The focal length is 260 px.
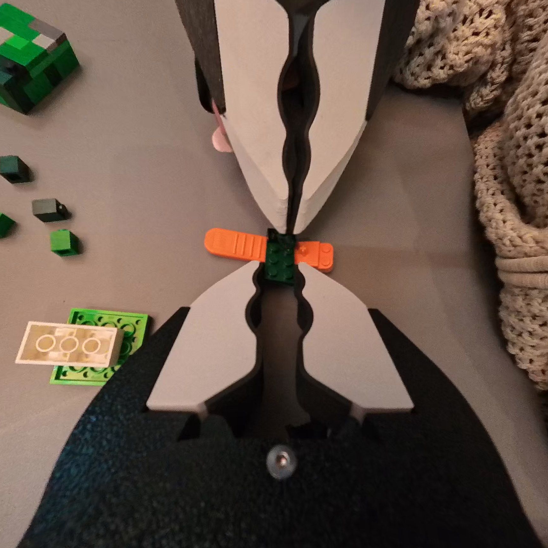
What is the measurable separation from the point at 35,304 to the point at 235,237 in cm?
9.8

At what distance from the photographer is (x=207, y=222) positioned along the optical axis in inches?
5.92

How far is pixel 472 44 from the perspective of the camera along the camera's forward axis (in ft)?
0.61

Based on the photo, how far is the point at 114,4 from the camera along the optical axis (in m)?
0.18

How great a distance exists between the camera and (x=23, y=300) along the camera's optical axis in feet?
0.39

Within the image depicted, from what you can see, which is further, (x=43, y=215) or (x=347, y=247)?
(x=347, y=247)

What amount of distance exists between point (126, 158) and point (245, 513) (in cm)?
17.3

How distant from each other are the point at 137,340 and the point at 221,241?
0.06m

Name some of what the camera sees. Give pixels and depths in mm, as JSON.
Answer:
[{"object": "bright green plate", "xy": [131, 321], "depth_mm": 122}, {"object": "white brick", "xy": [67, 343], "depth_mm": 105}, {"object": "dark green studded plate", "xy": [280, 263], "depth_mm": 135}, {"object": "orange brick separator", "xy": [234, 249], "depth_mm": 141}, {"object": "built green cube", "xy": [23, 57], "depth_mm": 139}]

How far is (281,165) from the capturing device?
0.11 metres

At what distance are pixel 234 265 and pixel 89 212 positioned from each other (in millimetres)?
80

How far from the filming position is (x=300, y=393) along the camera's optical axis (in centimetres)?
7.5

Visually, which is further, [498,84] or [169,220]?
[498,84]

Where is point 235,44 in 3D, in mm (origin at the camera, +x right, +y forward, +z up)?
(-14, 97, 84)

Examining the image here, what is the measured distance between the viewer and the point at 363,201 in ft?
0.58

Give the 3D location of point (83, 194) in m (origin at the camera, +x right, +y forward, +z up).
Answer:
(-0.101, 0.140, 0.042)

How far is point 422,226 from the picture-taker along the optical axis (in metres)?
0.18

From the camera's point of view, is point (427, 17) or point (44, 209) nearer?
point (44, 209)
